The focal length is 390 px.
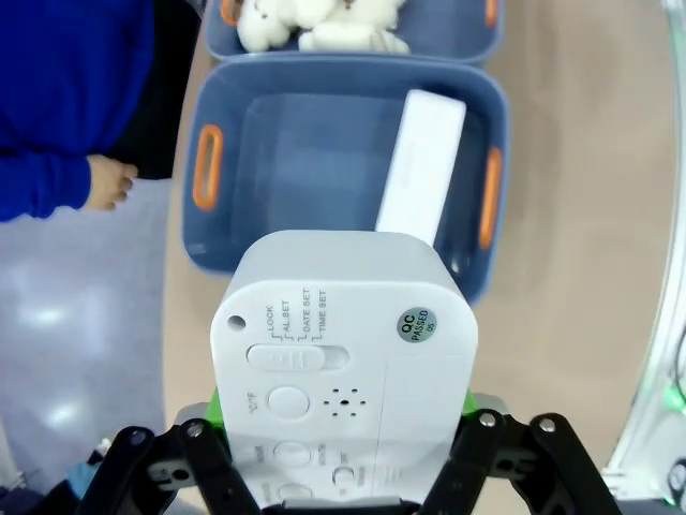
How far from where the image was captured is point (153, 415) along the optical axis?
1571mm

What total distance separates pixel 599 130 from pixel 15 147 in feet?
2.34

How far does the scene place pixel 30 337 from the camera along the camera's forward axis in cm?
177.3

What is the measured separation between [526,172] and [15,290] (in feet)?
8.59

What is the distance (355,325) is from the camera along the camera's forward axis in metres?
0.09

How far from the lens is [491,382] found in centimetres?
38.7

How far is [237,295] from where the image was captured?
8.7 centimetres

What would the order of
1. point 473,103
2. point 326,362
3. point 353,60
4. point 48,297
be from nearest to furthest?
point 326,362
point 353,60
point 473,103
point 48,297

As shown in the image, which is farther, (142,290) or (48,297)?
(48,297)

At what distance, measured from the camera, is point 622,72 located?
31.6cm

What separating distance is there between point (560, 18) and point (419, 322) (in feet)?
1.43

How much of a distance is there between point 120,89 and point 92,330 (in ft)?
5.17

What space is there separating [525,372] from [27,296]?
2463 millimetres

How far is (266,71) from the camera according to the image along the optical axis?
0.34 meters

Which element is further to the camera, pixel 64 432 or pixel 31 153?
pixel 64 432

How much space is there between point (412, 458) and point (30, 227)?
2.41 meters

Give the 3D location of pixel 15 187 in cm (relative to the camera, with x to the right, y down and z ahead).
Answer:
(-42.9, -10.0, 37.3)

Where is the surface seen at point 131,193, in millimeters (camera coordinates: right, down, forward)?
(-915, -301, 1496)

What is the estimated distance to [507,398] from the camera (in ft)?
1.26

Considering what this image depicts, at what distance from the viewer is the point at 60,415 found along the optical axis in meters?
1.78

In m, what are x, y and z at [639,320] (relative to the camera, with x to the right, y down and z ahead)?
(0.329, 0.063, 0.339)

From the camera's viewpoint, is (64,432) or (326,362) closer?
(326,362)

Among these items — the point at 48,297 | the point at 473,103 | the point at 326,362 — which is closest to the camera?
the point at 326,362
